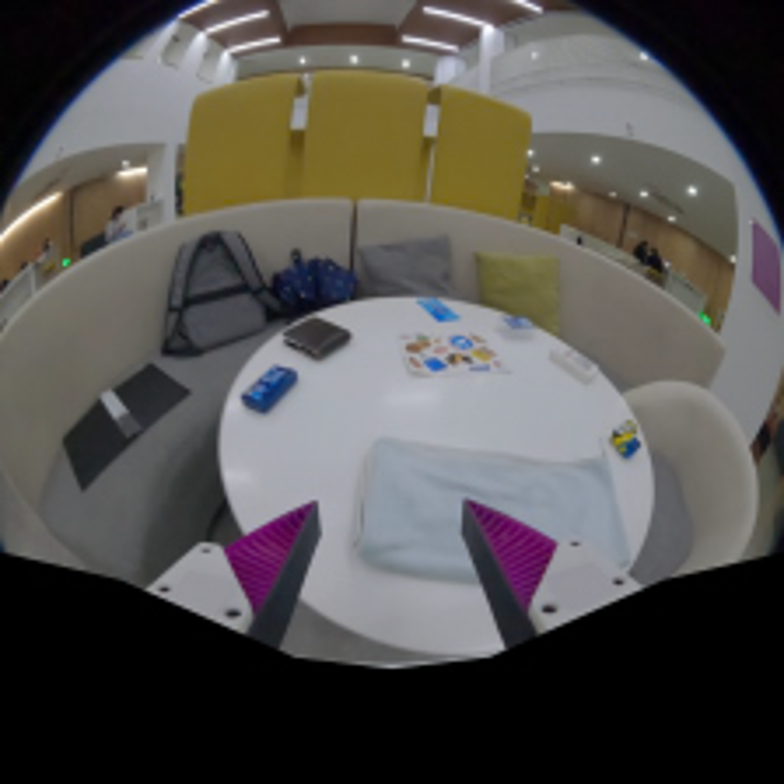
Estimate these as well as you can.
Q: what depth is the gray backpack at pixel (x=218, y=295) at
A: Somewhere near 96.2 centimeters.
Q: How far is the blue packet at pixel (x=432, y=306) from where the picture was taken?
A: Its depth is about 79.8 centimeters.
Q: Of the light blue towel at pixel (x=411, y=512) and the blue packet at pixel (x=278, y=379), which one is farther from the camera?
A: The blue packet sits farther back.
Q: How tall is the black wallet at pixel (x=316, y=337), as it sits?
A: I'd say 2.4 centimeters.
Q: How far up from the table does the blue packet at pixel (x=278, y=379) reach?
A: It stands 2.3 centimeters high.
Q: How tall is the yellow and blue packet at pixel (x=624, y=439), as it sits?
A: I'd say 2.8 centimeters.
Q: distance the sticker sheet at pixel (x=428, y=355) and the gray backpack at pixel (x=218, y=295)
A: 84.3 centimeters
